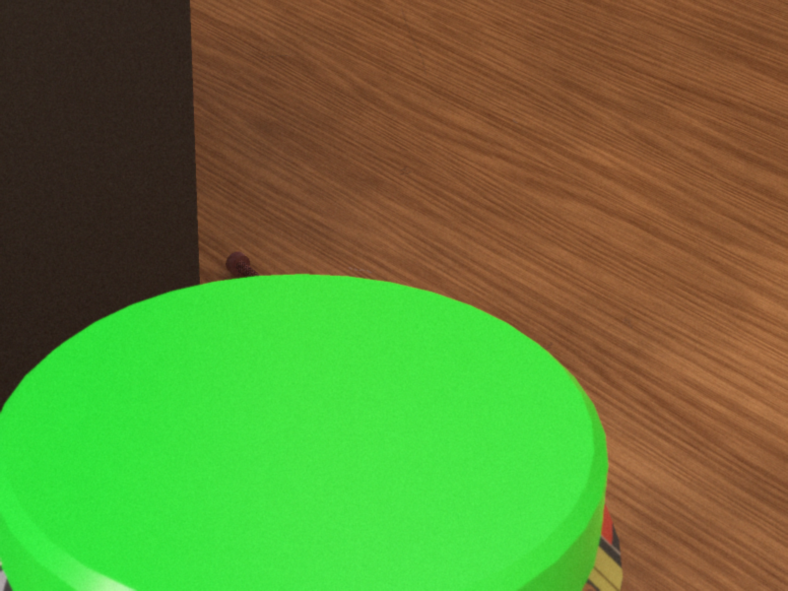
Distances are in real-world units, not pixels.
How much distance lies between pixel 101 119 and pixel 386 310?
0.101 m

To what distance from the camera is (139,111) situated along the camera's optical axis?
0.345m

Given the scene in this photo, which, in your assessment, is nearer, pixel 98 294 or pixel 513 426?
pixel 513 426

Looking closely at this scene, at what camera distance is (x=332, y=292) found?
0.263 metres

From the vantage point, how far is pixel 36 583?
21.4 cm

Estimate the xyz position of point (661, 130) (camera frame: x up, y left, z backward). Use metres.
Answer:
(0.050, -0.080, -0.535)

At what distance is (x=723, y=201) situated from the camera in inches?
19.55

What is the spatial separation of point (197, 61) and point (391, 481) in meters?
0.365

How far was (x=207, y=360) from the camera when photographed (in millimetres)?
246

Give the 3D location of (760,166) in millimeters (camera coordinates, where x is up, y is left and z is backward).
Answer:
(37, -106, -516)

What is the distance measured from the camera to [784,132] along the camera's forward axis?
536mm

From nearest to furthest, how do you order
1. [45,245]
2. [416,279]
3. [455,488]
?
[455,488] → [45,245] → [416,279]

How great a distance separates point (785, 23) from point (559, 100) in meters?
0.107

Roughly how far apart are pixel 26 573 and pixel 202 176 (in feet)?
0.960

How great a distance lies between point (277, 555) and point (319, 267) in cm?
25.2

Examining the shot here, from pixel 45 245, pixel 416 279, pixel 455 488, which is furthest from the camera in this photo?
pixel 416 279

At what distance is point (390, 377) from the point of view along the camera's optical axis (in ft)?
0.800

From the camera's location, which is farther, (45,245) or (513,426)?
(45,245)

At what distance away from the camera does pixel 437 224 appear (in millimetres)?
481

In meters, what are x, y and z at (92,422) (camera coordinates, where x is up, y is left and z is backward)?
(-0.017, 0.039, -0.233)

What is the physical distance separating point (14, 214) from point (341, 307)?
92 mm

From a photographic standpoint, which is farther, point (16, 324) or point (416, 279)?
point (416, 279)

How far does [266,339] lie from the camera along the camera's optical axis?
0.251m
